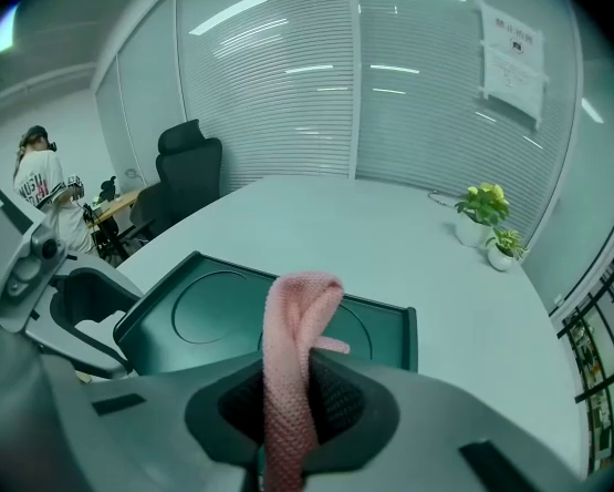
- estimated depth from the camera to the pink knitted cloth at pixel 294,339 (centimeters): 9
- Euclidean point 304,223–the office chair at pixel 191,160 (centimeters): 93
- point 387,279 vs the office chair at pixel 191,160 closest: point 387,279
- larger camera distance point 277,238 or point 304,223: point 304,223
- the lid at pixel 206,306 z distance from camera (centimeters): 13
